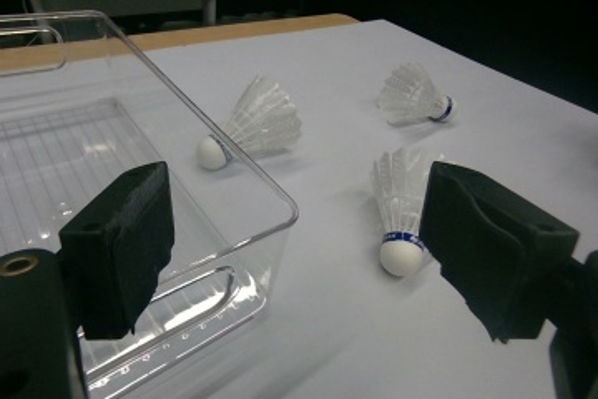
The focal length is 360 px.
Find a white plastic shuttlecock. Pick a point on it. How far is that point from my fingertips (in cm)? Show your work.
Where the fingertips would meet: pixel (304, 206), depth ≈ 11.2 cm
White plastic shuttlecock: pixel (401, 170), depth ≈ 24.3 cm
Forward = object depth - fingertip depth = 24.3 - 11.2 = 13.1 cm
Right of the fingertips ≈ 7.7 cm
Down from the fingertips ≈ -2.2 cm
Distance = √(forward² + right² + down²) = √(13.1² + 7.7² + (-2.2)²) = 15.4 cm
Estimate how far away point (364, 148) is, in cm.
34.1
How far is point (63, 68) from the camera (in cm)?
33.5
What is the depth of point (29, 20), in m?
0.26
